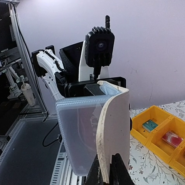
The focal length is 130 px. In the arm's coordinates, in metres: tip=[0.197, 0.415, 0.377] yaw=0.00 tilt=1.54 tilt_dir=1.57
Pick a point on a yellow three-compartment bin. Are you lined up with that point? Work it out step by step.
Yellow three-compartment bin: at (160, 154)
Spot straight below the gripper: (108, 158)
Gap right in the picture ~ 0.147 m
Gap up in the picture ~ 0.203 m
Picture right, in the arm's axes = (cos(yaw), sin(yaw)) = (cos(0.00), sin(0.00)) = (1.000, 0.000)
Picture up, in the arm's axes = (-sin(yaw), cos(yaw)) = (0.000, 1.000)
Move = gap right * picture right + gap up * picture up = 0.147 * (1.000, 0.000) + 0.203 * (0.000, 1.000) = (0.147, 0.203) m
Target = tip + move = (0.197, 0.415) + (0.147, 0.203) = (0.344, 0.618) m
Distance to move = sqrt(0.147**2 + 0.203**2) = 0.251 m
Lined up (within 0.02 m)? 0.251 >= 0.02, so no
